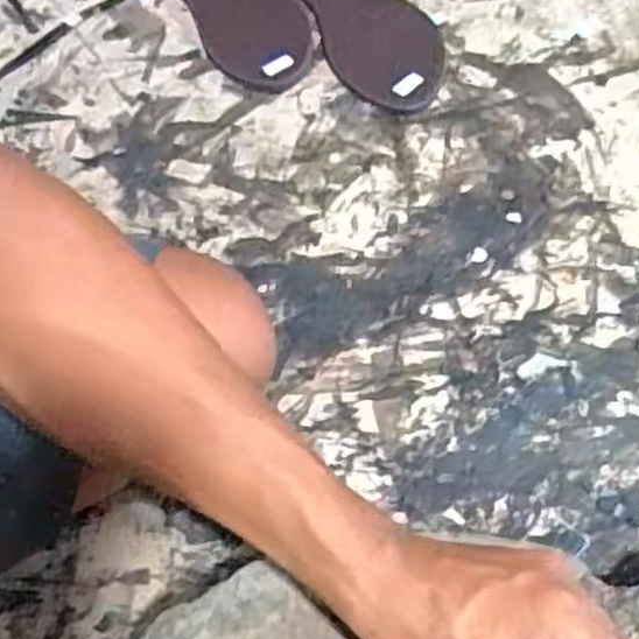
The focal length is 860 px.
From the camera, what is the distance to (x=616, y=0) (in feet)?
2.345

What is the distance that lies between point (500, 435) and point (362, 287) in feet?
0.481

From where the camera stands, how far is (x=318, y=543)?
1.147 feet

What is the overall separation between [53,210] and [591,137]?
1.511 ft

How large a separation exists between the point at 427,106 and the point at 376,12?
0.125m

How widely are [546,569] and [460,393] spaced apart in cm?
20.6

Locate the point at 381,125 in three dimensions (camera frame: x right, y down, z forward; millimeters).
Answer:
(49, -153, 676)

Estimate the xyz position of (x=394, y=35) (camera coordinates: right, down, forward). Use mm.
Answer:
(64, -240, 726)

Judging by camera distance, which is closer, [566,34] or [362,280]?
[362,280]

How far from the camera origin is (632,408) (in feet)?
1.782

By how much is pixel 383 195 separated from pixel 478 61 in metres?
0.158

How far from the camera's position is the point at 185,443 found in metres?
0.349

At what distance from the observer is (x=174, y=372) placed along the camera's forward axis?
13.54 inches

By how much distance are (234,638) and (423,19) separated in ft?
1.738

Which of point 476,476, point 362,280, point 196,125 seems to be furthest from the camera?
point 196,125

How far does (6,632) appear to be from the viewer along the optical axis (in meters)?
0.518

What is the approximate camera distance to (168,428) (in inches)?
13.68

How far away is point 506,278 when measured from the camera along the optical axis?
1.975 feet

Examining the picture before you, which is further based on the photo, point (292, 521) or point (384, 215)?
point (384, 215)

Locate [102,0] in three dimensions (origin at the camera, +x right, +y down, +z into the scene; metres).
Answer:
(-0.193, -0.284, 0.781)

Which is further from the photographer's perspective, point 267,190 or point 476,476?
point 267,190

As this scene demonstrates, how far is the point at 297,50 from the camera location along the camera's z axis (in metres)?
0.724

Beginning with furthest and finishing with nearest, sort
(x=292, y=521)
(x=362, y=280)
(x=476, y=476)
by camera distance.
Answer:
(x=362, y=280)
(x=476, y=476)
(x=292, y=521)
